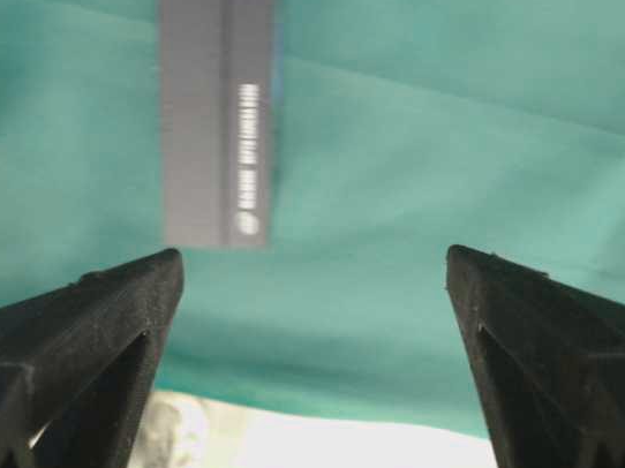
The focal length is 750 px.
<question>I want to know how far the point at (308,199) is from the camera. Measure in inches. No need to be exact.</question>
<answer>18 in</answer>
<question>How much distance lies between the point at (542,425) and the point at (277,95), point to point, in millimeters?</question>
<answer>334 mm</answer>
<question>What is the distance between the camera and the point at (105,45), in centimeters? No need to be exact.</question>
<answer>42 cm</answer>
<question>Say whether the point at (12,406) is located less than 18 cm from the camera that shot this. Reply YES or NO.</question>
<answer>YES</answer>
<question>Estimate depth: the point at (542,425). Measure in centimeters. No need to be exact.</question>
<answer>12 cm</answer>
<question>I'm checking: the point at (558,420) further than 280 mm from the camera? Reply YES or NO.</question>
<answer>NO</answer>
